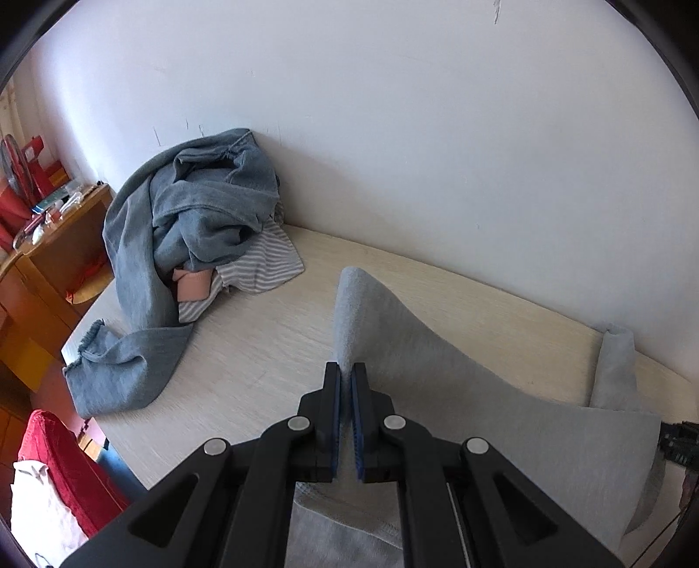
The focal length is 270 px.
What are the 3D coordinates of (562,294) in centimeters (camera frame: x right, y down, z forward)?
(32.5, -0.3, 30.7)

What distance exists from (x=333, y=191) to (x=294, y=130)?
0.356 ft

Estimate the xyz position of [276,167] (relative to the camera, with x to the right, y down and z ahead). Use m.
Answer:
(-0.106, -0.199, 0.372)

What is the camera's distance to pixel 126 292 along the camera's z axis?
312 millimetres

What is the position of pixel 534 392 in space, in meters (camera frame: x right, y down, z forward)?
(0.215, 0.109, 0.239)

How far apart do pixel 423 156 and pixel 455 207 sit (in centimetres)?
7.6

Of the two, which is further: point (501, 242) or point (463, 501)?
point (501, 242)

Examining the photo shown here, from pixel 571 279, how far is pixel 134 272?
63.0 cm

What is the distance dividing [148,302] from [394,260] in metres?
0.352

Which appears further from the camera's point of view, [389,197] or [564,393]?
[389,197]

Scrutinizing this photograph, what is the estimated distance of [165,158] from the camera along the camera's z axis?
31.7cm

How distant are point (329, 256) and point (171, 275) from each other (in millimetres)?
233

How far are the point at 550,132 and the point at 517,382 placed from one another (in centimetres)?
28.6

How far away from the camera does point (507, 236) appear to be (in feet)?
0.979

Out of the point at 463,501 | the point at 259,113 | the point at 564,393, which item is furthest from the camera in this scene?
the point at 259,113

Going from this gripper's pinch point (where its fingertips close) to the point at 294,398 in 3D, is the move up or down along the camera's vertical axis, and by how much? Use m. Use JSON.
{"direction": "down", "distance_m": 0.070}

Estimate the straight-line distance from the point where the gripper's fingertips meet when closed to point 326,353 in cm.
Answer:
16.6

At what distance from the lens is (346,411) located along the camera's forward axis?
104 millimetres

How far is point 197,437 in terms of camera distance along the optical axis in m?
0.230

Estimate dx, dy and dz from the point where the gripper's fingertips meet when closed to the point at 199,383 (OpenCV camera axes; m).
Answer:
(-0.172, 0.067, 0.143)

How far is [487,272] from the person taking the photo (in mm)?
349

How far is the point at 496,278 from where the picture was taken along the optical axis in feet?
1.140

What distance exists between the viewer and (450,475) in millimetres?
62

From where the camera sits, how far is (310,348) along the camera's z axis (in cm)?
29.8

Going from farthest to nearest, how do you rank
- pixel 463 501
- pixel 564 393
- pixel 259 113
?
pixel 259 113 → pixel 564 393 → pixel 463 501

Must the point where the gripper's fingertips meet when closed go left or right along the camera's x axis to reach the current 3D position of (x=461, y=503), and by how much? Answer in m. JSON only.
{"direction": "right", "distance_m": 0.033}

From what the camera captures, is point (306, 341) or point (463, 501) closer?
point (463, 501)
